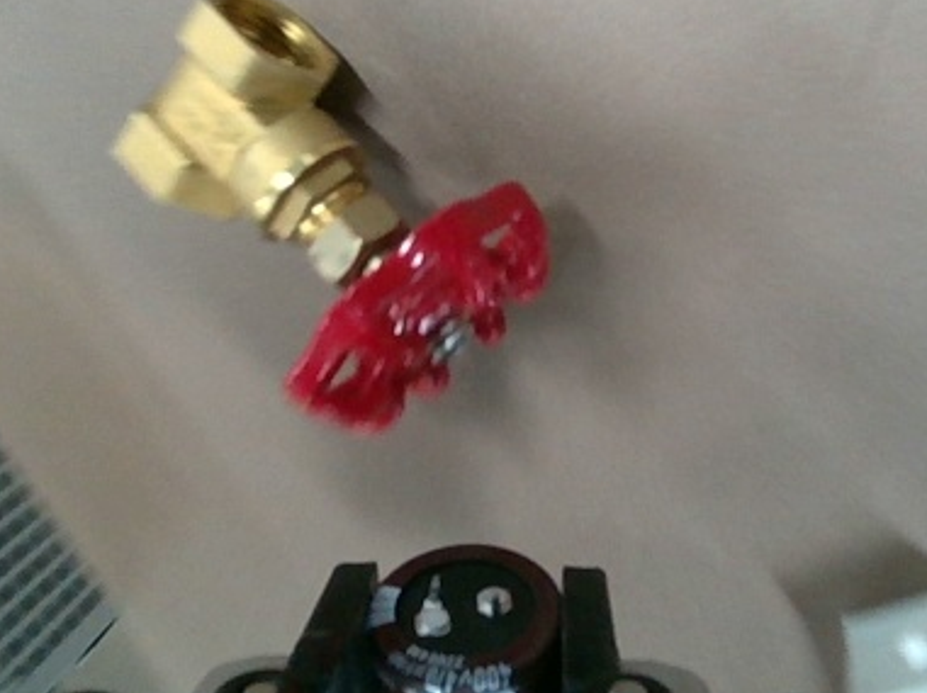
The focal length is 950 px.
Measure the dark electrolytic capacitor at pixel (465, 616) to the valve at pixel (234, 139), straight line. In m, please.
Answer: Around 0.085 m.
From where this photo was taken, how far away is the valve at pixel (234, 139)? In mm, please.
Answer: Around 155 mm.
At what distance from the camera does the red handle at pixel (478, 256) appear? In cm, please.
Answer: Around 13.8 cm.
